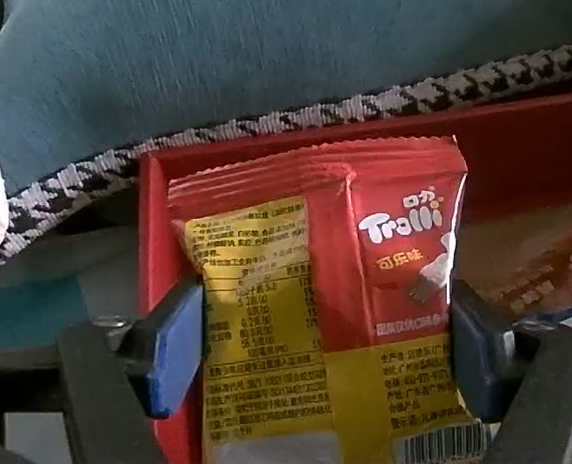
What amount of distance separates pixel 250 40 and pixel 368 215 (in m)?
0.13

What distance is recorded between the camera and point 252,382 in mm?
140

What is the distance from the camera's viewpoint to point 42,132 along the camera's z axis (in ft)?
0.80

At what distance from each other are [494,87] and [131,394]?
25.6cm

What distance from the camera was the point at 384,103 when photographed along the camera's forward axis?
0.896 feet

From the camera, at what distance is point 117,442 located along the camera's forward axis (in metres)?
0.07

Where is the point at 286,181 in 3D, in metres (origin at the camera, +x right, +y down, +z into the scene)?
(0.000, -0.012, 0.155)

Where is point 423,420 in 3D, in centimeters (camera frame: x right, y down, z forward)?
(2.8, 4.0, 13.1)

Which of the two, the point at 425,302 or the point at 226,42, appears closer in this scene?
the point at 425,302

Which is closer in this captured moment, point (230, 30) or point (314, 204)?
point (314, 204)

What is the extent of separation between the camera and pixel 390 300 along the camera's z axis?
0.14 metres

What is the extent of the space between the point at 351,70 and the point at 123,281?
0.15m

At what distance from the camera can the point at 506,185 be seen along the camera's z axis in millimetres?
302

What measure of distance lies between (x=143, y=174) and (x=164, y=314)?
148 mm

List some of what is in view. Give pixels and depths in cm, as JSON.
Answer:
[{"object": "red-and-yellow packet", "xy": [319, 294], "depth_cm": 13.9}]

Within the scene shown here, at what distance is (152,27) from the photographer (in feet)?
0.77

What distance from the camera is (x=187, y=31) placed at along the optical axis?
9.36 inches
